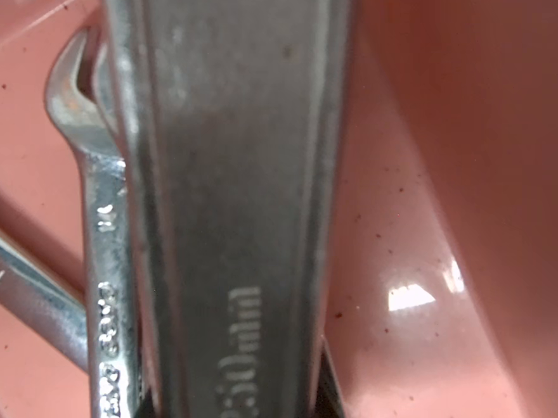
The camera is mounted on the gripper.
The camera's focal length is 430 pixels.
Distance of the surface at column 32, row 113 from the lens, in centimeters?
10.3cm
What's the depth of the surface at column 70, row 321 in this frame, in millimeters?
112mm
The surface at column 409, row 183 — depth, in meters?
0.102m
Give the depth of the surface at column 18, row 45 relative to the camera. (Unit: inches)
3.9in
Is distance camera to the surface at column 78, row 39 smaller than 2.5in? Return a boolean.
false
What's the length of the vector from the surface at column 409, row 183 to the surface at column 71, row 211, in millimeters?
86mm
